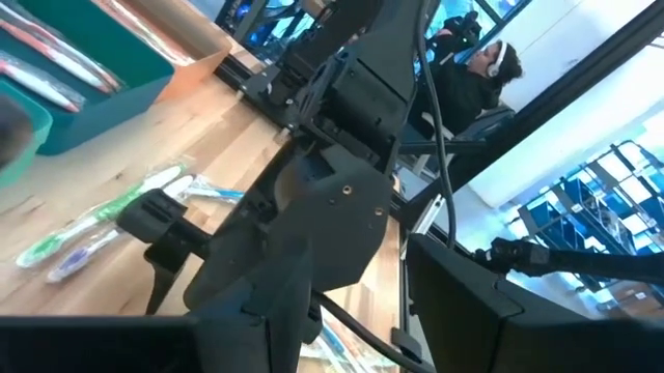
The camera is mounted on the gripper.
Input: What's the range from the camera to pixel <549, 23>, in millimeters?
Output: 3676
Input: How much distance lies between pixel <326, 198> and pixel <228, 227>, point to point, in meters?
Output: 0.121
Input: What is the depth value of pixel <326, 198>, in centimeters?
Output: 18.7
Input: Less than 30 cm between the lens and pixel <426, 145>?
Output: no
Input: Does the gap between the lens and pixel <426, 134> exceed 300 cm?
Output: no
